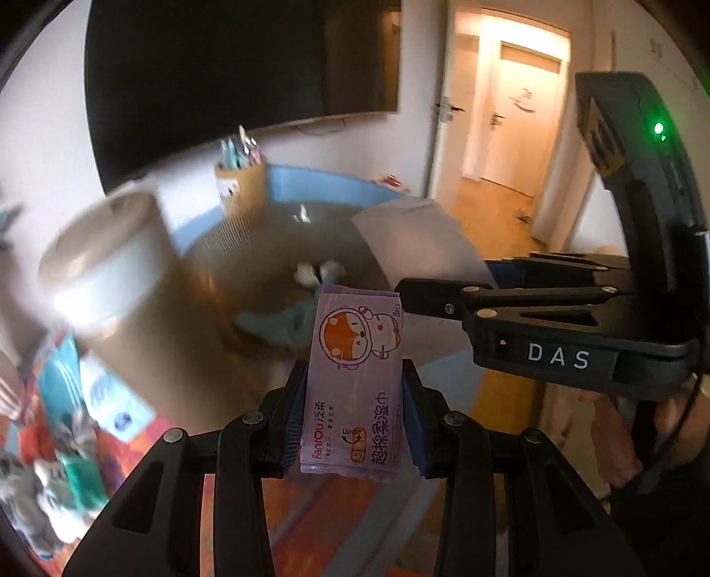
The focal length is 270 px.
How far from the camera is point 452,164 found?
193.0 centimetres

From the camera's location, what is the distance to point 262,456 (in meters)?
0.066

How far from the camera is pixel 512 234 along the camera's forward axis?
2146mm

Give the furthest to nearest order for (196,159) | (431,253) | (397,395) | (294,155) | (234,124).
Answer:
1. (294,155)
2. (196,159)
3. (234,124)
4. (431,253)
5. (397,395)

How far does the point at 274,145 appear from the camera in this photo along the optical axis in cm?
61.4

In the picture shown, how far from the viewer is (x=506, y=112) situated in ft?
7.552

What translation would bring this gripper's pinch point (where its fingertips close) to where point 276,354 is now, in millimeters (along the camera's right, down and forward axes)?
(-77, 25, 140)

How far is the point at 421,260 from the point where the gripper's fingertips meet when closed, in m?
0.077

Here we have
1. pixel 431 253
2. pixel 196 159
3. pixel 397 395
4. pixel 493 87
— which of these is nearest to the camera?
pixel 397 395

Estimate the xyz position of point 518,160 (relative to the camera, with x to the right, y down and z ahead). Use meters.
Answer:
(2.049, -1.669, 2.587)

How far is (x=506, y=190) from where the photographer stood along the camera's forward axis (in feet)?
10.219

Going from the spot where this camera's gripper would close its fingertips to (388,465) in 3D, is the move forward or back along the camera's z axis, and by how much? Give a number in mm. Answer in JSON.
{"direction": "back", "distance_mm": 37}

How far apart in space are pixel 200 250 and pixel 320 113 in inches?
18.51

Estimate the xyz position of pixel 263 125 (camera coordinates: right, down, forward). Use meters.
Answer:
(-0.171, -0.330, 0.432)

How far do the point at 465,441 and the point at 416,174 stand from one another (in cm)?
172.7

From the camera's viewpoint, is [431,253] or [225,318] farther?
[225,318]

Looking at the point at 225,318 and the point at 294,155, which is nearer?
the point at 225,318

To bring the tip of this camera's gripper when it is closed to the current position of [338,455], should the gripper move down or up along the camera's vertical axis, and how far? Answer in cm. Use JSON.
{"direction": "down", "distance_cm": 2.8}

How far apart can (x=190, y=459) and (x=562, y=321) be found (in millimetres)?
144

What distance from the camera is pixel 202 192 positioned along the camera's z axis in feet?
1.614

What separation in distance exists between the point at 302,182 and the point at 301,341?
1.227 ft

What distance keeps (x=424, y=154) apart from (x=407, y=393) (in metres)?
1.762

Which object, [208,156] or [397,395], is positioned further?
[208,156]

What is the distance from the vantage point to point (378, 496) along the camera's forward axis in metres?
0.177

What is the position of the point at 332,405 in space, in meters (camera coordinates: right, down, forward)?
(-0.008, 0.044, 0.103)

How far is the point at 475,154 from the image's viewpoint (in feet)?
9.058

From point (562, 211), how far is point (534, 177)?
134.2 centimetres
